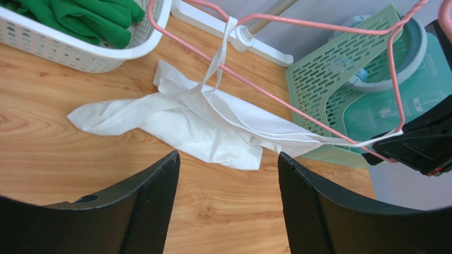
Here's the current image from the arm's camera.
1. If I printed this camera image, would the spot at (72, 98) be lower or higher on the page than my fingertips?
Higher
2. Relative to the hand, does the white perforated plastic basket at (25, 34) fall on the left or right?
Left
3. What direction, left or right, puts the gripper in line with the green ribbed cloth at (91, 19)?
Left
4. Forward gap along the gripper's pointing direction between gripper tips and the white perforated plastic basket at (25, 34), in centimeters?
14 centimeters
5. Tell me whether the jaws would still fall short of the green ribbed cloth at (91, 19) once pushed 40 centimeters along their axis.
No
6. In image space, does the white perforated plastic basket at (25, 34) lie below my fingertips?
No
